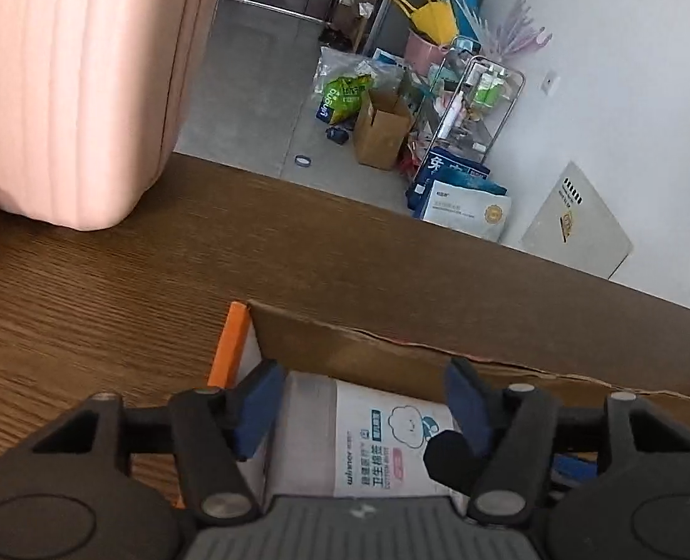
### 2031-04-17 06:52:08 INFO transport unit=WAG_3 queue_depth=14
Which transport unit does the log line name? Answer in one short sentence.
The log line names unit WAG_3.

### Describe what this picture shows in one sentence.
A dark gripper reaches over an open cardboard box holding a labelled package on a brown wooden table, with a pink rounded object to the left and a cluttered floor and wire rack in the background.

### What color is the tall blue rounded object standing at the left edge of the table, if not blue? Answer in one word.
Pink

### How far away from the viewer does pixel (65, 271) sit in mm?
236 mm

### The pink ribbed suitcase @ (36, 25) is how far from the blue cloud label @ (387, 444) in mm?
243 mm

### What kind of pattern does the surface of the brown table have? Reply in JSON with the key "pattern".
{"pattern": "wood grain"}

